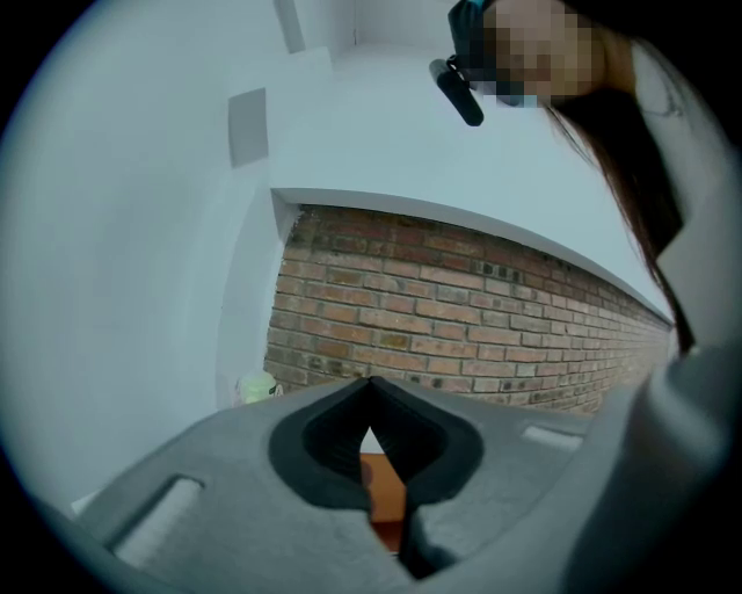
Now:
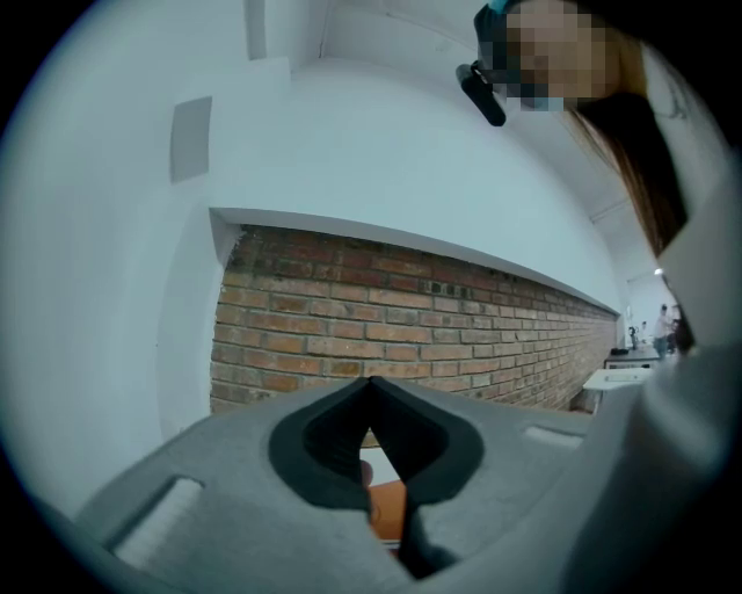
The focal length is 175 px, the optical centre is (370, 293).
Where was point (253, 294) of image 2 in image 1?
[311, 267]
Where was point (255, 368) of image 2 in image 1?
[310, 334]
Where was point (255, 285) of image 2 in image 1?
[313, 259]
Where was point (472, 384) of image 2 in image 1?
[516, 373]
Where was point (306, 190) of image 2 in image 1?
[362, 170]
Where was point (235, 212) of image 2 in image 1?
[293, 192]
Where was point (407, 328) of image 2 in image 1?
[456, 307]
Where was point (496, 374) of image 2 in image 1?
[542, 366]
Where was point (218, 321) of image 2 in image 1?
[278, 291]
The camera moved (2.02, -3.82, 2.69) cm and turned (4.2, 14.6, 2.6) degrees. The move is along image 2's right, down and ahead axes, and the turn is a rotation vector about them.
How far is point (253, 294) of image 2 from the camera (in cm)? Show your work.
Match in image 1: (311, 267)
Lens distortion: too large to triangulate
Estimated depth: about 48.4 cm
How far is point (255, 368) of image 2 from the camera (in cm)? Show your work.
Match in image 1: (310, 334)
Lens distortion: too large to triangulate
Estimated depth: about 44.1 cm
